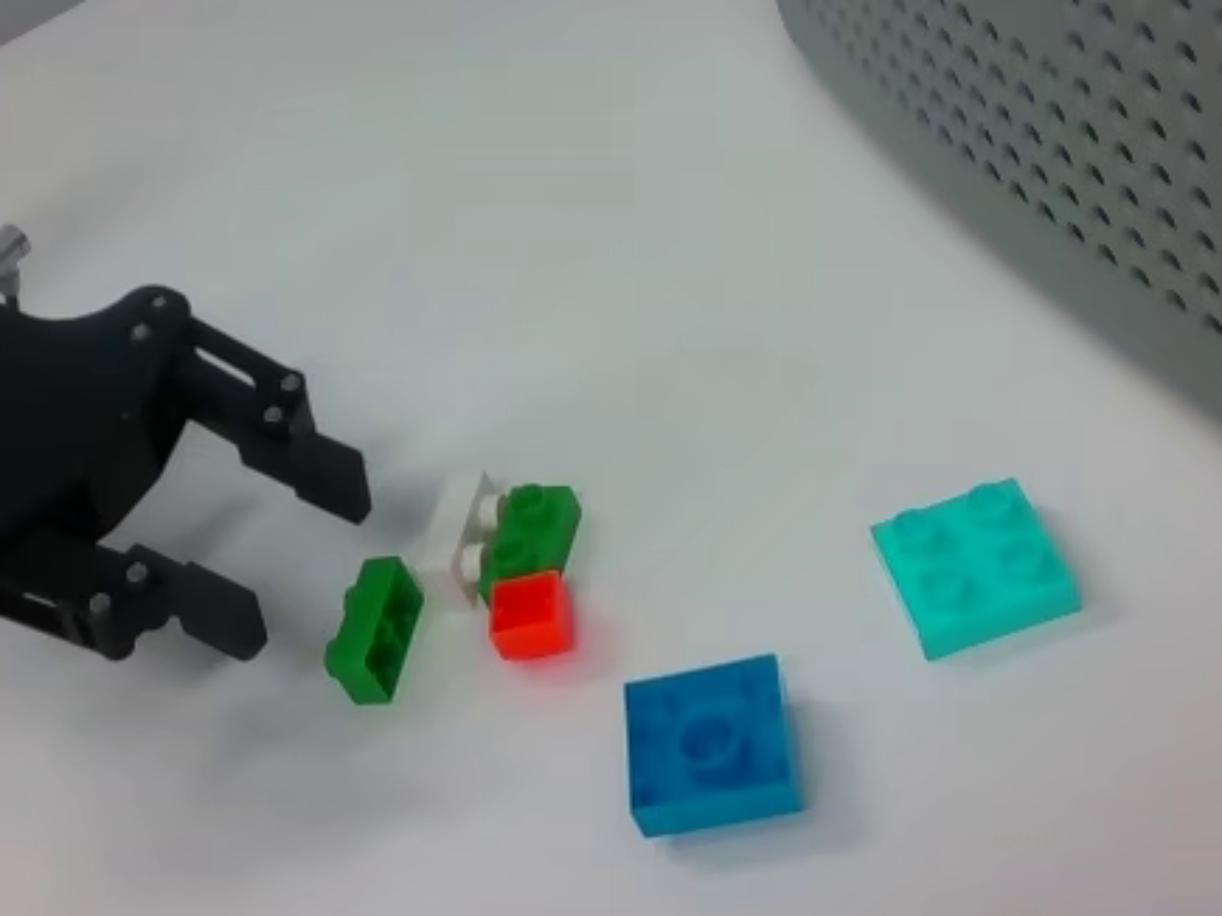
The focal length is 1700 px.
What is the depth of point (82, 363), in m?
0.376
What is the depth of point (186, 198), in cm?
60.6
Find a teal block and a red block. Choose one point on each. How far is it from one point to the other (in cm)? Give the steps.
Teal block: at (976, 568), depth ~ 34.6 cm
Red block: at (532, 613), depth ~ 37.8 cm
Gap in the image plane ~ 9.0 cm
Depth gap = 37.8 - 34.6 = 3.2 cm
Distance = sqrt(gap in the image plane**2 + depth gap**2) = sqrt(9.0**2 + 3.2**2) = 9.6 cm
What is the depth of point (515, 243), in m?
0.510
